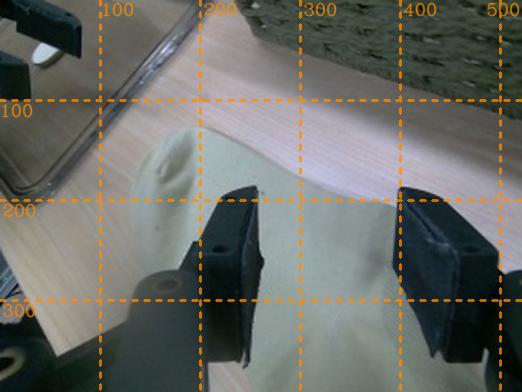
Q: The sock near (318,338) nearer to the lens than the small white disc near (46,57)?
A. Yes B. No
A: A.
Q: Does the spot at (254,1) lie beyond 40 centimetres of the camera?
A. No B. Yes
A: A.
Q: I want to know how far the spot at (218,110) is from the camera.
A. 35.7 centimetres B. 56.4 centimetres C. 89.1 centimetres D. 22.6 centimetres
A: D.
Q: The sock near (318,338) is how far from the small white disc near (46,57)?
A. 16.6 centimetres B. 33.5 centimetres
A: B.
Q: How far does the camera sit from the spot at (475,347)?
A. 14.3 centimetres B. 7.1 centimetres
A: B.
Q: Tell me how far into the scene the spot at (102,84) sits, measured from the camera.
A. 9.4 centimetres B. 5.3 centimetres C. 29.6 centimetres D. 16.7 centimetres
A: C.
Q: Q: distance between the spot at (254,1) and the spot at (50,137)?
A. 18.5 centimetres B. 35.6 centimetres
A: A.
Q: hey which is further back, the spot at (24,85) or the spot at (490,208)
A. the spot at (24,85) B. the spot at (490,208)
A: A.
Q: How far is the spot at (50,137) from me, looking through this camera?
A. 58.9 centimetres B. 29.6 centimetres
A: B.
